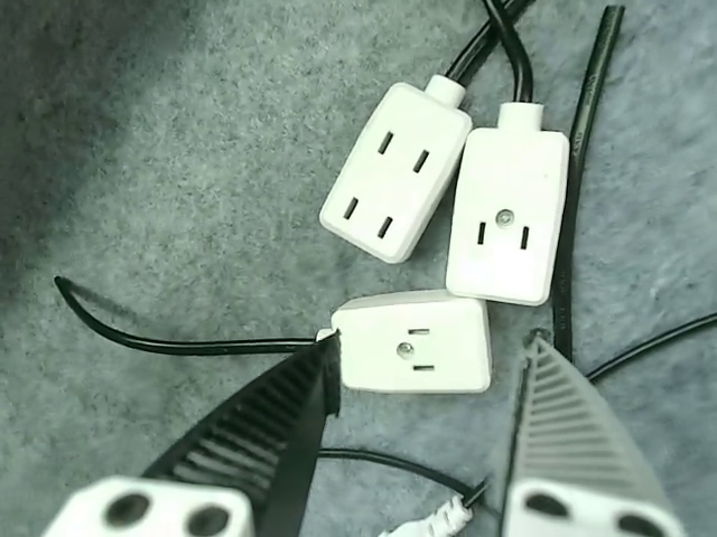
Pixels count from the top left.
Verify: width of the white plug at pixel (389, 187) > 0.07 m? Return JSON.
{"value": false}
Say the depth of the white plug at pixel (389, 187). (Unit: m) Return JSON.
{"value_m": 0.147}
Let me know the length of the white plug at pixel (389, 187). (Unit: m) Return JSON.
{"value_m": 0.055}
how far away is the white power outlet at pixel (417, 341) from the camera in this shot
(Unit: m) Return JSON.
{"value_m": 0.155}
